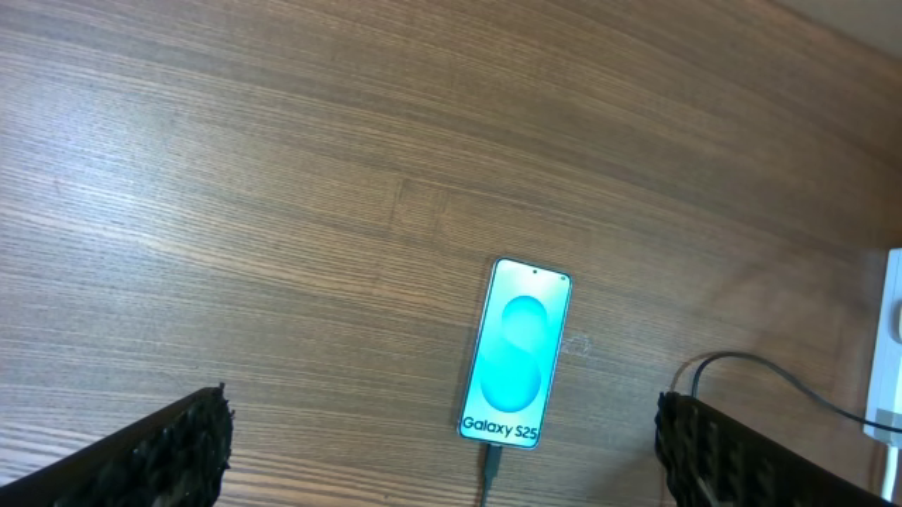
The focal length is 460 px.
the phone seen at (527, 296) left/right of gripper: right
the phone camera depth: 14.8 inches
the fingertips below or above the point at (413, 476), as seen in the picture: above
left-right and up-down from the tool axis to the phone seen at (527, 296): right by 2.4 inches, then down by 4.9 inches
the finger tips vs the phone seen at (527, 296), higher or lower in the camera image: lower
